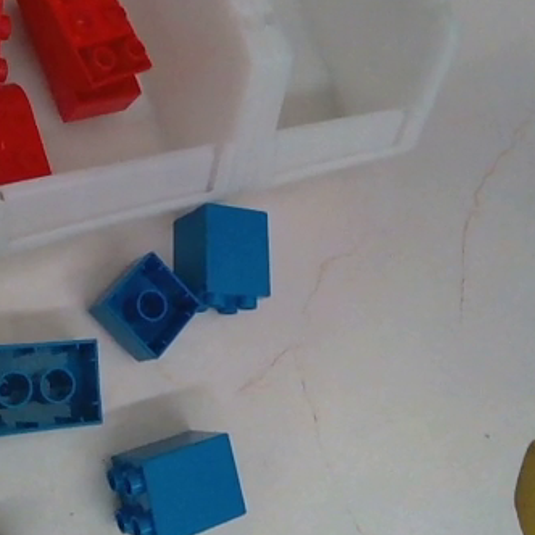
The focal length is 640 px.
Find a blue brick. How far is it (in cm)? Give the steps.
Pixel: (147, 308)
Edges: (116, 340), (177, 278)
Apparent span = √((177 − 116)² + (340 − 278)²) = 87 px
Actual span ≈ 3.5 cm
Depth = focal length × actual span / apparent span = 640 × 3.5 / 87 = 25.7 cm
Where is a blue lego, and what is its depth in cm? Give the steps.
Pixel: (176, 485)
Edges: (120, 507), (236, 469)
Apparent span = √((236 − 120)² + (507 − 469)²) = 122 px
Actual span ≈ 4.8 cm
Depth = focal length × actual span / apparent span = 640 × 4.8 / 122 = 25.2 cm
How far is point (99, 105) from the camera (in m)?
0.267
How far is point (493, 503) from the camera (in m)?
0.351
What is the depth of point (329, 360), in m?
0.320
